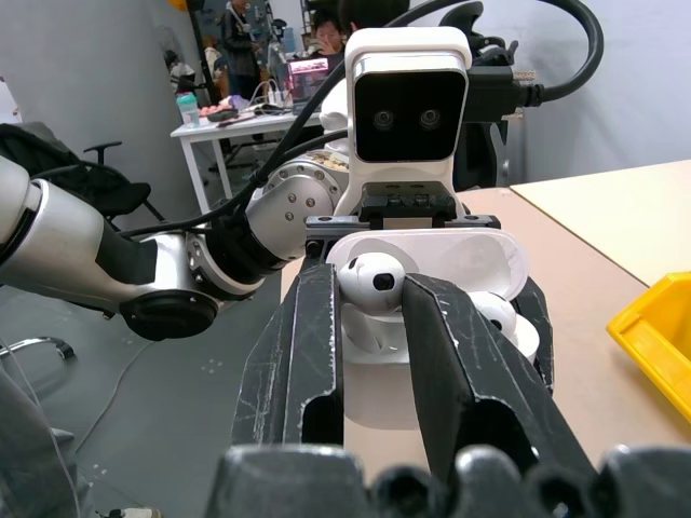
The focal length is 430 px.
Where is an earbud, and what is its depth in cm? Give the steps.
Pixel: (370, 280)
Opposite edges: (370, 253), (370, 314)
Size in the image = 314 - 253 = 61 px
Physical size ≈ 1.5 cm
Depth = focal length * physical size / size in the image = 430 * 1.5 / 61 = 10.6 cm
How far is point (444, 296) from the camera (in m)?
0.079
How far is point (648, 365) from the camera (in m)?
0.307
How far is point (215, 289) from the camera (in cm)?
30.4
